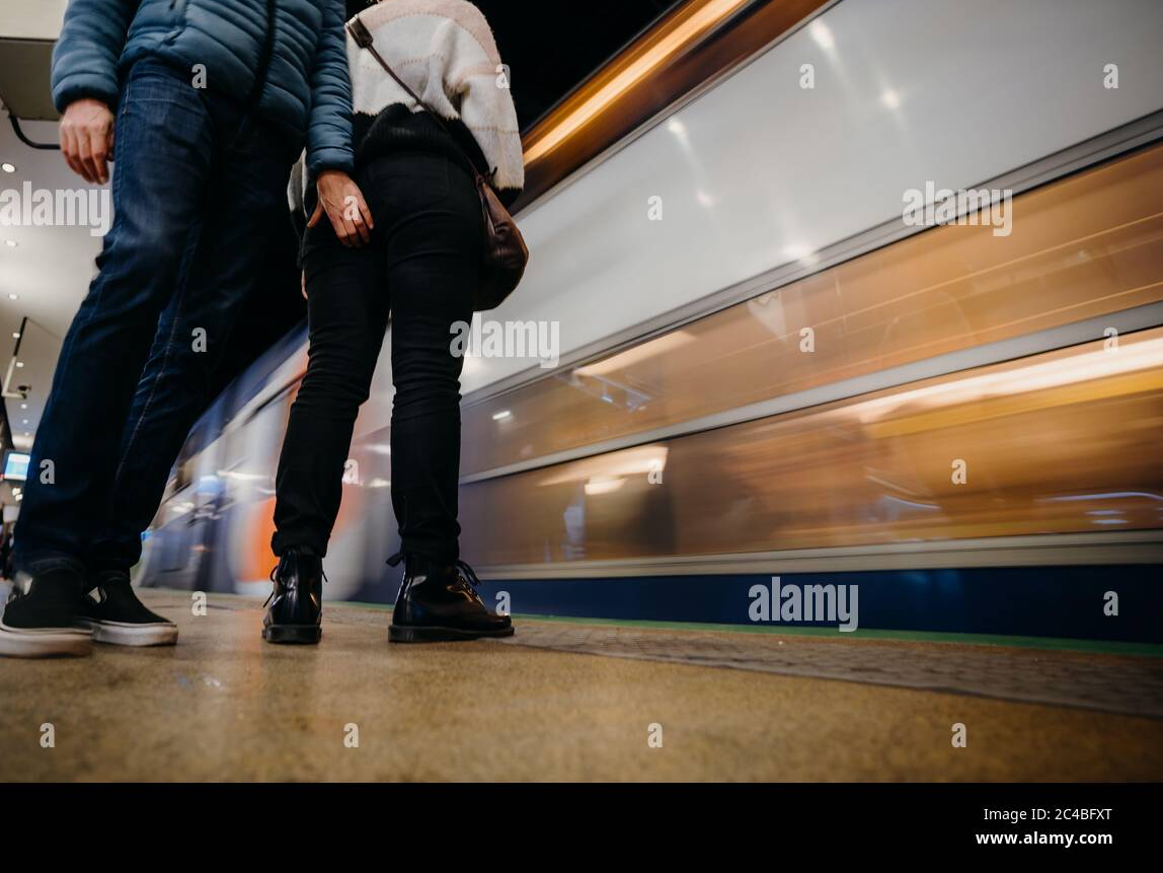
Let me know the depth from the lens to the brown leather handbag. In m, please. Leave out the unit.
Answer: 1.77
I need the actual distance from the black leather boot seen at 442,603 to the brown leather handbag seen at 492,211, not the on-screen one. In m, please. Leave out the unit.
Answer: 0.90
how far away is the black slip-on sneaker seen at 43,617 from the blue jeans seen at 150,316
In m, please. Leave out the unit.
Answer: 0.55
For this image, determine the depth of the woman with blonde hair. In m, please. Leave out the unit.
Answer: 1.67
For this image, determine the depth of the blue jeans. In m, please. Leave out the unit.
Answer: 1.41
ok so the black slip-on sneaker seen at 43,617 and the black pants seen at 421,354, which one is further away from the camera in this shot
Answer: black pants
